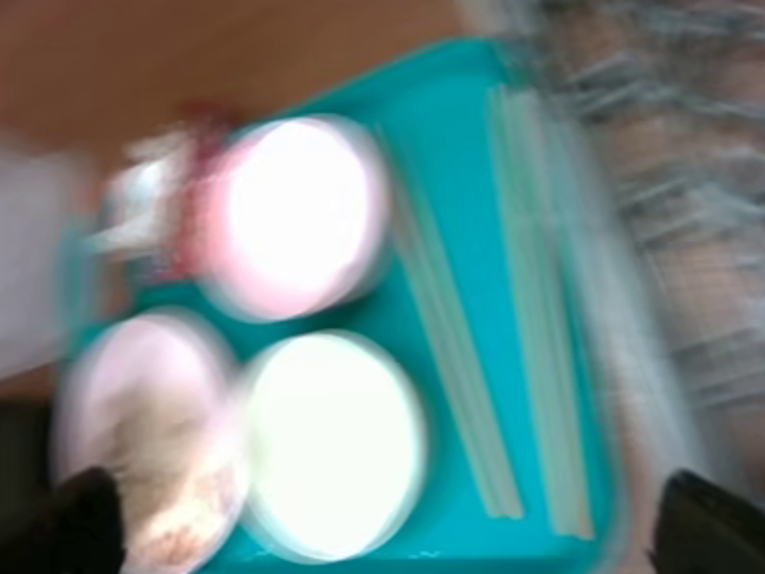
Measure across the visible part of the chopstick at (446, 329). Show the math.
Physical span ≈ 19.9 cm
Endpoints: (399, 182), (507, 517)
Span in pixels = sqrt((507 - 399)^2 + (517 - 182)^2) = 352 px
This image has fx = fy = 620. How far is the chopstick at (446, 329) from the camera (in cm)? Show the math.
Distance = focal length * physical span / span in pixels = 620 * 19.9 / 352 = 35.1 cm
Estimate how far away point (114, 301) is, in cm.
49.7
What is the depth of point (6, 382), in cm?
56.6
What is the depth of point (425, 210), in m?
0.364
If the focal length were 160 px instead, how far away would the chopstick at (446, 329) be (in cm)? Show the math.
Distance = focal length * physical span / span in pixels = 160 * 19.9 / 352 = 9.0 cm
